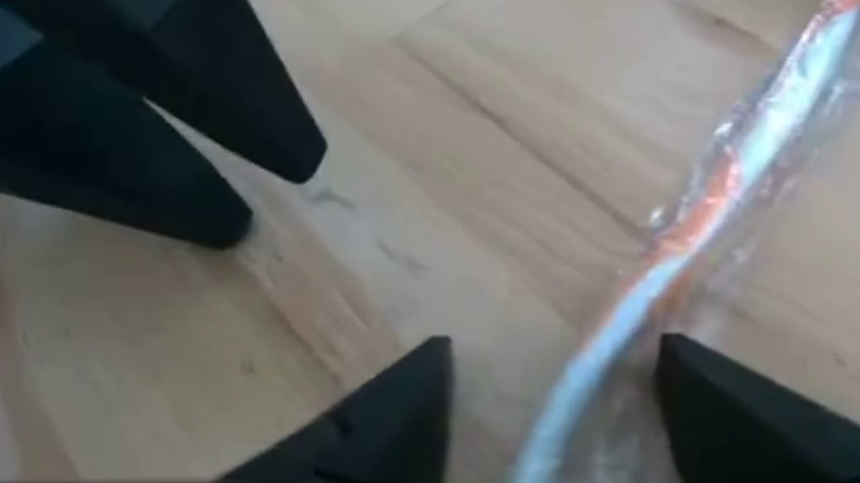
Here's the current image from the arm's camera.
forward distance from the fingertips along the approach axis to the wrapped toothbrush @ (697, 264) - 0.007 m
